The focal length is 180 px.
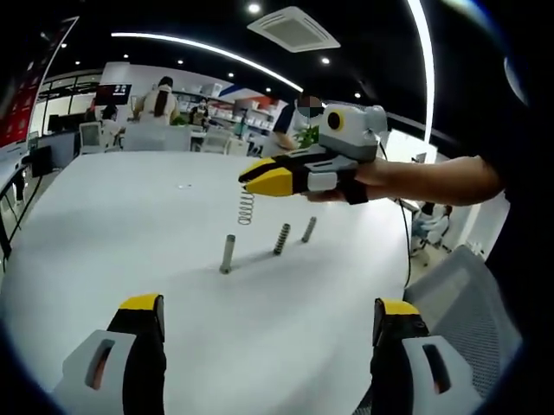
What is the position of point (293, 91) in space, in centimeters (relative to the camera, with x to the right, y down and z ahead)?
(64.0, -399.9, 494.0)

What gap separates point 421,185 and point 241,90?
567.2 cm

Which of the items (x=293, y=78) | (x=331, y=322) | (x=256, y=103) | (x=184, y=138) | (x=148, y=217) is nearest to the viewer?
(x=331, y=322)

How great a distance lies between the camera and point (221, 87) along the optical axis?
4130mm

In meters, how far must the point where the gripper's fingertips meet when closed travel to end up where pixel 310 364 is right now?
0.11

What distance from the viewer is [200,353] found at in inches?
4.96

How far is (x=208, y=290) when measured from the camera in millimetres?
203

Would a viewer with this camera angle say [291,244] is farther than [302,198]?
No

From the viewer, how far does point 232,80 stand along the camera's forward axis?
4130mm

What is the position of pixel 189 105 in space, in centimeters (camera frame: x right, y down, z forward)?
(-228.8, -295.4, 390.8)

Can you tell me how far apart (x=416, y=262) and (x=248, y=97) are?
19.158 feet

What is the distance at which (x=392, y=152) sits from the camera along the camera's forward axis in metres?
4.22

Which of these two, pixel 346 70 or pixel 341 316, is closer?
pixel 341 316

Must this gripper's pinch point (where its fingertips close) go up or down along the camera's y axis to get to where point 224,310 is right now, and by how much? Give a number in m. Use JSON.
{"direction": "down", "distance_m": 0.052}

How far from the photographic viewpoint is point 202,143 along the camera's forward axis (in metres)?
2.67

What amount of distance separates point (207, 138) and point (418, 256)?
4.34 m

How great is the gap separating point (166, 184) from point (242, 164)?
593mm

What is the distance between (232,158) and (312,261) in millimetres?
967

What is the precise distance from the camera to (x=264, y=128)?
478.3cm

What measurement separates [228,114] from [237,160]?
4.39m

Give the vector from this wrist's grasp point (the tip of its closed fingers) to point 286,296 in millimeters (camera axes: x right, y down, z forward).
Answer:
(13, 52, 116)

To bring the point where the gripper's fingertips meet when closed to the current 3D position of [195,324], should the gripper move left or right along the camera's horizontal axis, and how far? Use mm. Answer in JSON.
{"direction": "left", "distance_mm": 86}

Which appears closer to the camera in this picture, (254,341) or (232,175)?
(254,341)

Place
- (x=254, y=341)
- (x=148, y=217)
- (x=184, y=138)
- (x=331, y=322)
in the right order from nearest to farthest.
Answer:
(x=254, y=341) < (x=331, y=322) < (x=148, y=217) < (x=184, y=138)

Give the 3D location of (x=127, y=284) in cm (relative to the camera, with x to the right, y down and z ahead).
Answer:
(-17.8, 8.5, 15.8)

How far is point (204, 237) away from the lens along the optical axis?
11.89 inches

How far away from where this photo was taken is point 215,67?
3.64 meters
